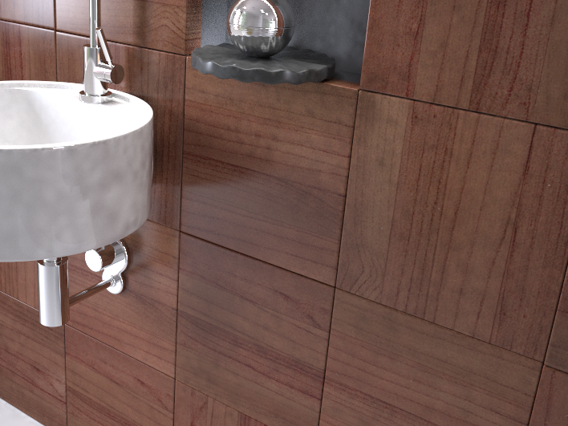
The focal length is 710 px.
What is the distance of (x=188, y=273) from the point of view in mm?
1297

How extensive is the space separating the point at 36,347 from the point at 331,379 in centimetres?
79

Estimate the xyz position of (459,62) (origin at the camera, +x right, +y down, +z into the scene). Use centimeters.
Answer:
(23, -19, 93)

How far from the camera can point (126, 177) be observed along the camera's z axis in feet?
3.44

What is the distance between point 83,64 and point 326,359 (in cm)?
69

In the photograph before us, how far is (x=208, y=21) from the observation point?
119cm

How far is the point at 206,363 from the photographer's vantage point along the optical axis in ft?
4.39

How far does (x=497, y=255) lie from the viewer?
0.98 meters

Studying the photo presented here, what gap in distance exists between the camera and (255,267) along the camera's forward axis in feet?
3.96

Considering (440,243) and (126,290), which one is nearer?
(440,243)

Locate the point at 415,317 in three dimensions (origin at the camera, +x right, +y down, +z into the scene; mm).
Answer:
(194, 153, 1071)

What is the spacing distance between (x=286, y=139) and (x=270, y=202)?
11 centimetres

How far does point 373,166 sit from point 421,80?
0.14 metres

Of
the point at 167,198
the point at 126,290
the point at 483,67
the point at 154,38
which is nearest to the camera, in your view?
the point at 483,67

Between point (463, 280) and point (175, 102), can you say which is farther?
point (175, 102)

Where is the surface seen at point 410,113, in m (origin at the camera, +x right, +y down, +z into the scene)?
(0.17, -0.14, 0.98)

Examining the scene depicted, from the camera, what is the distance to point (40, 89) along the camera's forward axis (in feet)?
4.16

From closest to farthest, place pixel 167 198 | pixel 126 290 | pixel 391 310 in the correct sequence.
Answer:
1. pixel 391 310
2. pixel 167 198
3. pixel 126 290

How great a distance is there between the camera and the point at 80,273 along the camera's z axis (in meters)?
1.46

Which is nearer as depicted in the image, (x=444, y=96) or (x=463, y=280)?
(x=444, y=96)

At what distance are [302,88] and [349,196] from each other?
0.18 metres

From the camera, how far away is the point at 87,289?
1.35 metres

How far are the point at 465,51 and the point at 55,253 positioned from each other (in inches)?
24.4
